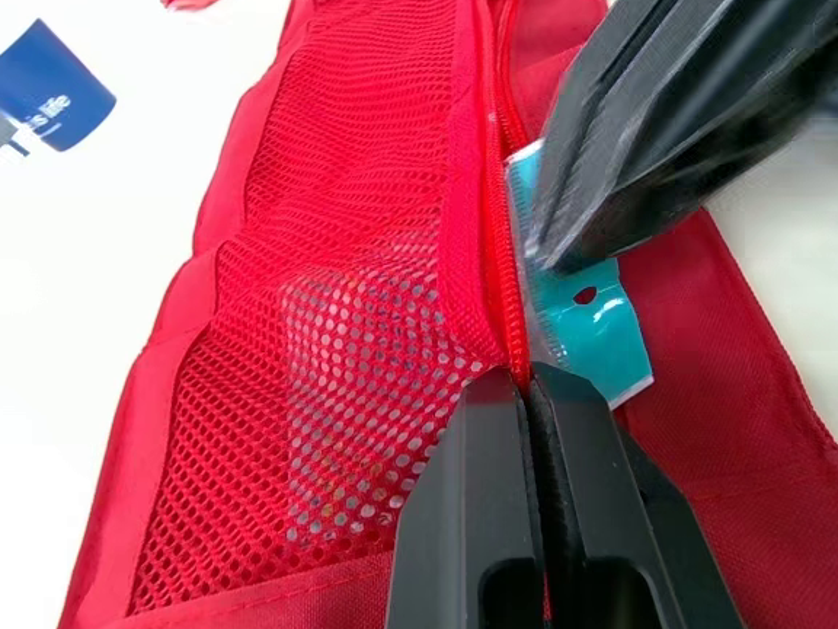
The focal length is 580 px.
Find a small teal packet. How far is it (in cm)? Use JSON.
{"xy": [595, 329], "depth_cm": 10.2}
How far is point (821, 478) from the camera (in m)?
0.09
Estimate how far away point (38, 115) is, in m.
0.36
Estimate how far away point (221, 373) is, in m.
0.15
